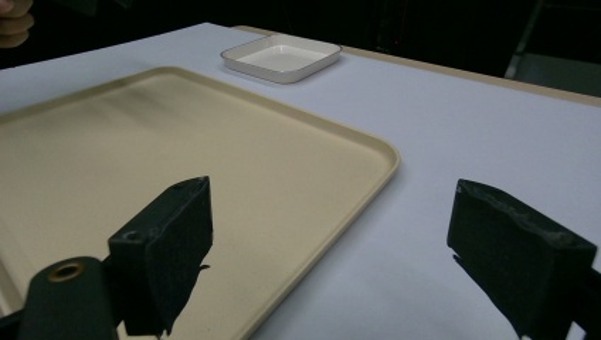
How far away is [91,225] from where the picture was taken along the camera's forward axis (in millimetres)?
223

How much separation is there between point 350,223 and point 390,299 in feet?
0.185

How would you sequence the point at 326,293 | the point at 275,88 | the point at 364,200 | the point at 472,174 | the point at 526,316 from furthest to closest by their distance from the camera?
the point at 275,88, the point at 472,174, the point at 364,200, the point at 326,293, the point at 526,316

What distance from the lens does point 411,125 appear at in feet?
1.087

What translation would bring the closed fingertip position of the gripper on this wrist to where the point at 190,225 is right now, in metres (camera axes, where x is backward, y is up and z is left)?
(0.035, -0.008, 0.036)

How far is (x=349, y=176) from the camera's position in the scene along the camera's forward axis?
0.259 meters

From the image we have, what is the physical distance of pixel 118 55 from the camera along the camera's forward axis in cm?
52.5

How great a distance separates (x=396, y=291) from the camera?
0.182 m

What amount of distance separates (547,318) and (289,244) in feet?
0.505

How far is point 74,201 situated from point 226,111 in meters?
0.173

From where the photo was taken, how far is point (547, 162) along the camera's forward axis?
275 mm

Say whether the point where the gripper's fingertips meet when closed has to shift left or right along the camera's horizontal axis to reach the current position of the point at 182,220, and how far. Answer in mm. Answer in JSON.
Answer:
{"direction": "left", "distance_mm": 37}

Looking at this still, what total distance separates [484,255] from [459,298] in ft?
0.380

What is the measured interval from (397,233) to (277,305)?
9.9 centimetres

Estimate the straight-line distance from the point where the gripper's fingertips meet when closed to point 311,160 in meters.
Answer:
0.166

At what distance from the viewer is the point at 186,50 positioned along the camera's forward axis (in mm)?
541

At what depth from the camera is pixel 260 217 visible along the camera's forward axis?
0.742 feet

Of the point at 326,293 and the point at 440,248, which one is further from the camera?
the point at 440,248

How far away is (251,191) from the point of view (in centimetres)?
24.8

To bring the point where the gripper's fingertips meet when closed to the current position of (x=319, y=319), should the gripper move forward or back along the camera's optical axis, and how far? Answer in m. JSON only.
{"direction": "forward", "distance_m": 0.059}

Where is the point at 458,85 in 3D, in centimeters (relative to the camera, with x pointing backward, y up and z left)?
(-40.3, 11.1, -20.9)

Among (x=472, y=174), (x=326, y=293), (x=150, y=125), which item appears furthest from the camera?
(x=150, y=125)

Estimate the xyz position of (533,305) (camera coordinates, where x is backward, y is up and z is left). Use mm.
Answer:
(-68, -30, -52)

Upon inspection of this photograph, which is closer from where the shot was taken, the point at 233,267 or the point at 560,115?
the point at 233,267

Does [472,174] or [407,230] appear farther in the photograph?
[472,174]

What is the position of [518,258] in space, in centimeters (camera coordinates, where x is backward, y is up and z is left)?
(-7.1, -2.1, -5.1)
